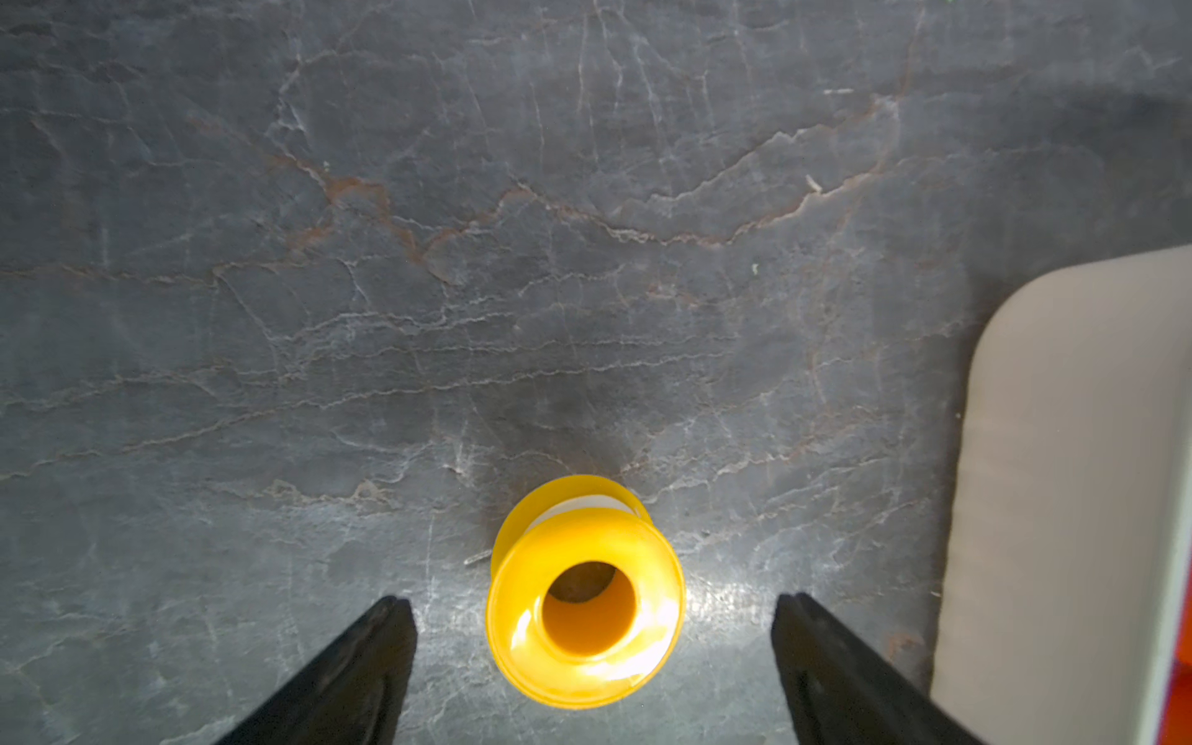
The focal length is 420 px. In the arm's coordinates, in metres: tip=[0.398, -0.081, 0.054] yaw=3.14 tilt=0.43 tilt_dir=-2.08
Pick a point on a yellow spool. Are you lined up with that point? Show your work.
Yellow spool: pixel (584, 619)
Going straight down, the gripper lands at: (575, 562)
Offset right in the picture ≈ 0.005 m
Offset up in the picture ≈ -0.025 m
Picture right, in the arm's axes = (cos(yaw), sin(yaw)) = (cos(3.14), sin(3.14)) = (-1.000, 0.002)
Picture up, in the arm's axes = (-sin(yaw), cos(yaw)) = (-0.002, -1.000)
Move = offset right * picture right + offset up * picture up = 0.005 * (-1.000, 0.002) + (-0.025) * (-0.002, -1.000) = (-0.005, 0.025) m
New position = tip + move = (0.398, -0.081) + (-0.005, 0.025) = (0.393, -0.056) m
Distance to move = sqrt((-0.005)^2 + 0.025^2) = 0.025 m
Lined up (within 0.02 m)? 0.025 >= 0.02, so no
